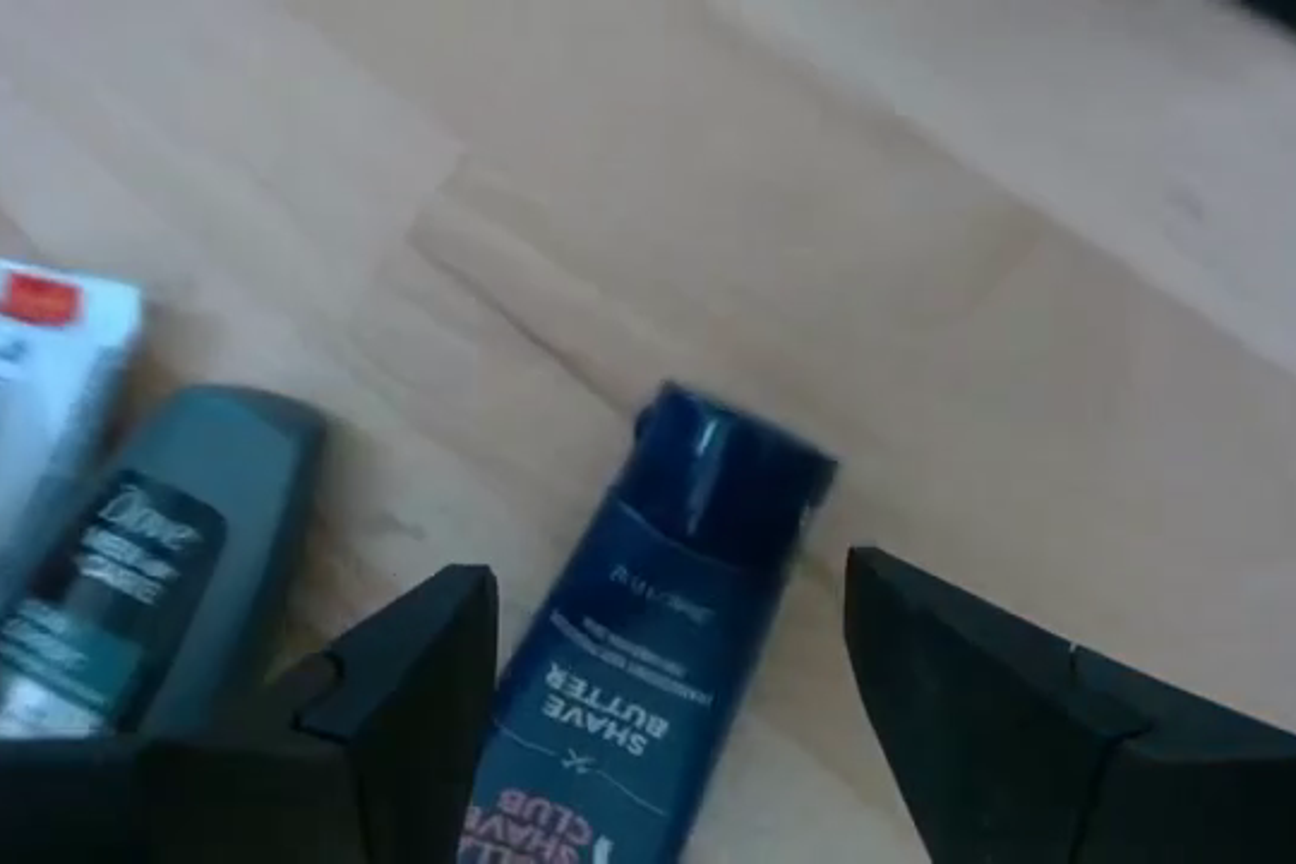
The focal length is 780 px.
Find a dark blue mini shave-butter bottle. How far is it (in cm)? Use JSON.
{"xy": [627, 670], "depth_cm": 10.9}
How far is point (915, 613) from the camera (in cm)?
8.6
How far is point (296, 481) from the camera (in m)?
0.130
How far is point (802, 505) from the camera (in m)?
0.107
